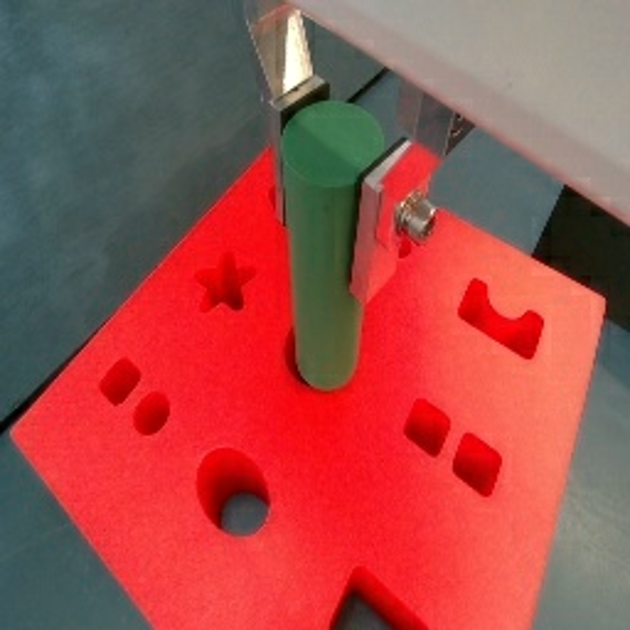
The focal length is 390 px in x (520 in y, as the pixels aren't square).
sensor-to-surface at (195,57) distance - 31cm
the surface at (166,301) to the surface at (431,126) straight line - 17cm
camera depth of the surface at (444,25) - 7cm
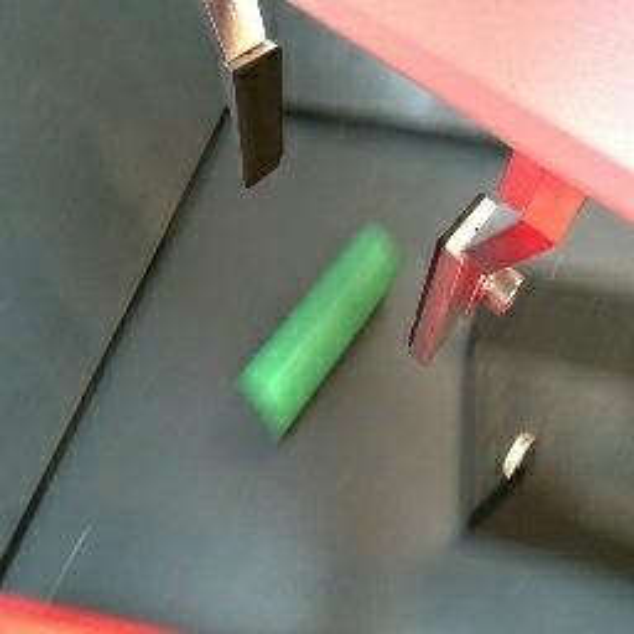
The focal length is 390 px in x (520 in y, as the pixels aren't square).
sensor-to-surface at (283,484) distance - 20cm
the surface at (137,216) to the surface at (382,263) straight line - 16cm
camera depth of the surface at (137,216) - 25cm
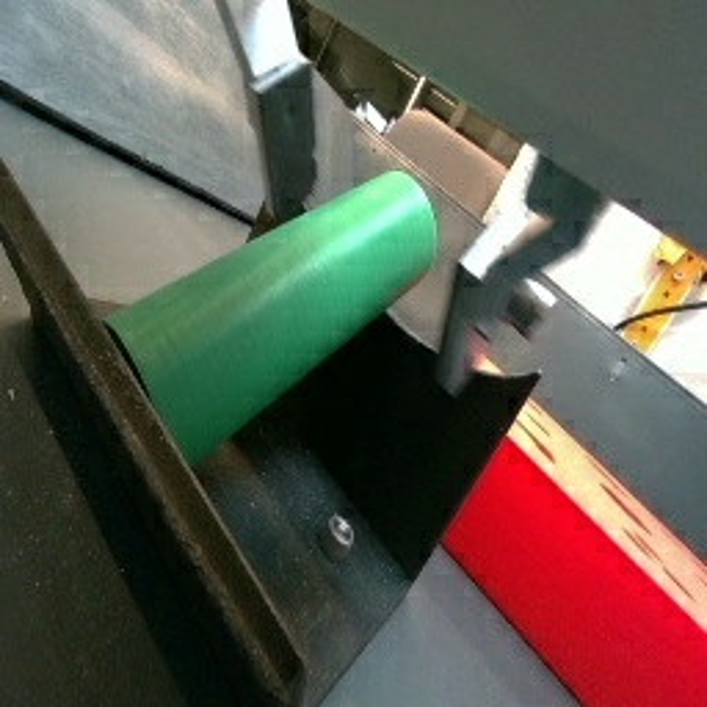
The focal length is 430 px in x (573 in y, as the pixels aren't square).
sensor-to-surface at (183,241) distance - 27cm
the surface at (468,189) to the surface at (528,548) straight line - 119cm
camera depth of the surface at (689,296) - 53cm
